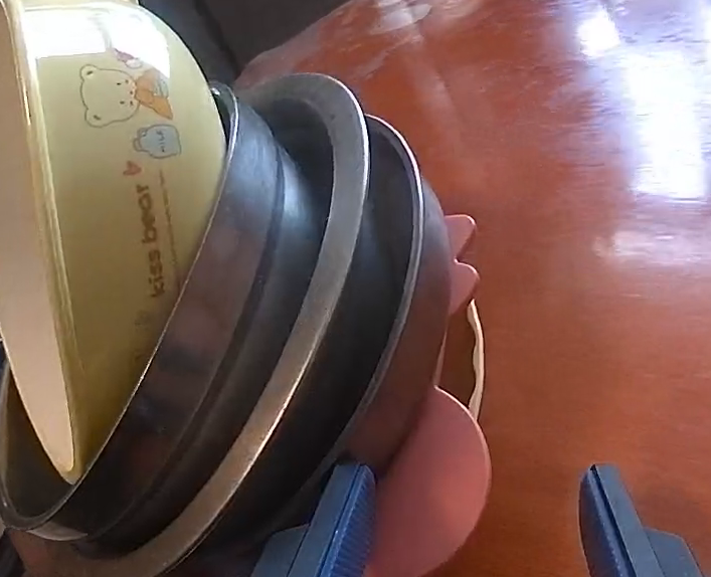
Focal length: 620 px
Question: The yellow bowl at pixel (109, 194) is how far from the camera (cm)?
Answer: Its depth is about 10 cm.

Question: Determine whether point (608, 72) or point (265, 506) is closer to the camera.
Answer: That's point (265, 506).

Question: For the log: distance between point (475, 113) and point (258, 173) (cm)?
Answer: I get 21 cm.

